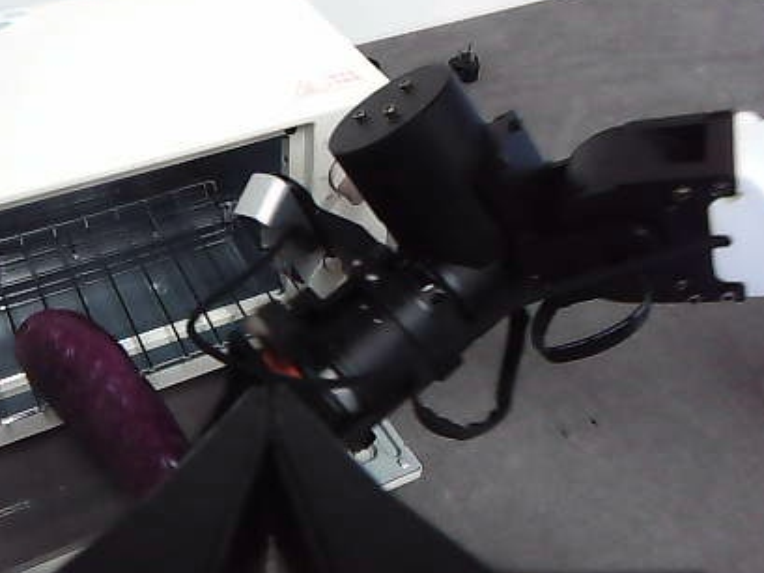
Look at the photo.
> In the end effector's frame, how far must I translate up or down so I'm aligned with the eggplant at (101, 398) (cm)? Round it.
It's 17 centimeters down in the gripper's frame.
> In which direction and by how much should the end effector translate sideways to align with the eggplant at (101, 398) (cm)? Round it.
About 9 centimeters left, I think.
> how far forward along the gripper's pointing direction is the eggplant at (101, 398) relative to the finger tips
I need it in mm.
Around 300 millimeters to go.
